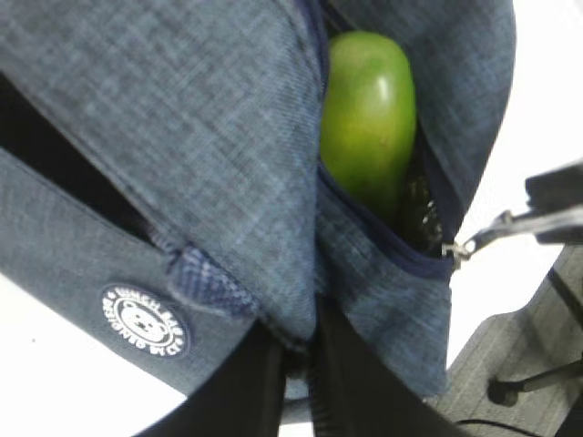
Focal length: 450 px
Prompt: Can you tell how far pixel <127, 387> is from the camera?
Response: 23.4 cm

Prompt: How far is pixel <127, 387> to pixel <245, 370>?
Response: 18.3 cm

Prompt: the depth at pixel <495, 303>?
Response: 33.3 cm

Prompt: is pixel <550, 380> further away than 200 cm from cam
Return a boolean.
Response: false

